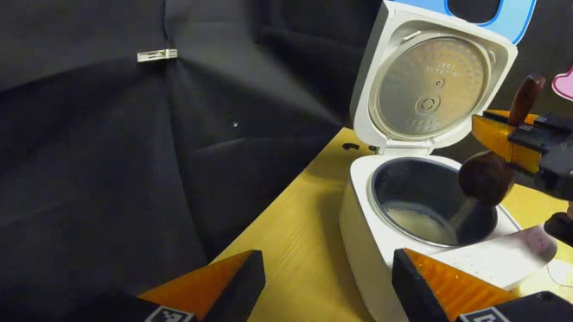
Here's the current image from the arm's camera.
Which one is more in the foreground, point column 219, row 303 or point column 281, row 161?
point column 219, row 303
Which sits in front relative to the camera, the pot seen at column 430, row 203 or the glossy white rice cooker seen at column 374, row 255?
glossy white rice cooker
distance camera point column 116, row 195
Use inches. Leave out the unit.
24.4
What's the spatial distance between the glossy white rice cooker seen at column 374, row 255 and point column 281, row 161 in inches? Leave out the unit.
24.6
